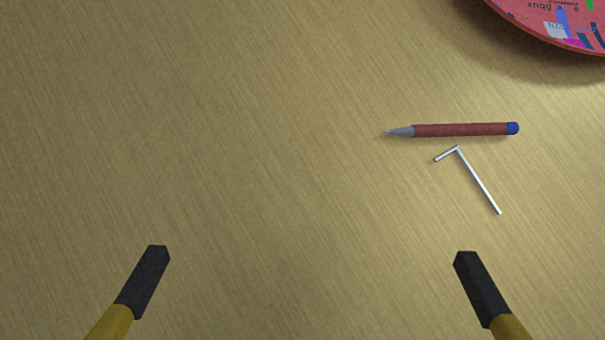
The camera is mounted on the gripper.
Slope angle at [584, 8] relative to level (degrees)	0
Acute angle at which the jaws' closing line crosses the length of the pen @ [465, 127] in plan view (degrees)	4
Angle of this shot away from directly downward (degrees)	12
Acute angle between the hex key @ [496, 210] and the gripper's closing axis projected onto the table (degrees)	59
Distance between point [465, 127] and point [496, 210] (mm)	55
